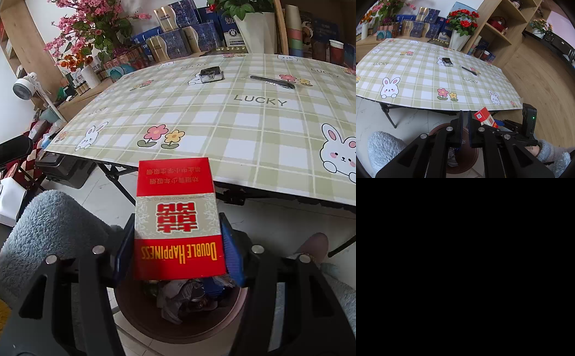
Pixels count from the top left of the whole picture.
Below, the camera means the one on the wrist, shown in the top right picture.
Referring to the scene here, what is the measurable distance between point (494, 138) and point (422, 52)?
1.723ft

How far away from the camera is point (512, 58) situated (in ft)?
2.792

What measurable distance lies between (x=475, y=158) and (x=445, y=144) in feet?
1.284

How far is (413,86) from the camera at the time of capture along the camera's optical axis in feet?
0.819

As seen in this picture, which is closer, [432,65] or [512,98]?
[432,65]

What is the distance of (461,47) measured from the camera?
72.5 cm

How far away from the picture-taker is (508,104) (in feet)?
1.557

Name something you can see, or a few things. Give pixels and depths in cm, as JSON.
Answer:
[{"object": "black pen", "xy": [471, 71], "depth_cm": 50.7}, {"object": "small dark box", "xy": [447, 61], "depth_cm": 42.8}]

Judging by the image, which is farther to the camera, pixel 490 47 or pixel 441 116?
pixel 490 47

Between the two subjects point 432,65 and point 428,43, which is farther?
point 428,43

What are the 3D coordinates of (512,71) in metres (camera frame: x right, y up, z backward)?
(0.549, 0.226, -0.854)

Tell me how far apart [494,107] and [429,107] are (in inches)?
11.25

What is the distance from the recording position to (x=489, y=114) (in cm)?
26.7

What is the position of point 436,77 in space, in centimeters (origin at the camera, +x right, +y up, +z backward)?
(-11.7, 5.6, -33.6)

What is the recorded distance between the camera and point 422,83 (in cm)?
28.0

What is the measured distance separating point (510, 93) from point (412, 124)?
83.6cm

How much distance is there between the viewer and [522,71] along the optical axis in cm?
73.0

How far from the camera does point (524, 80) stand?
2.336 ft
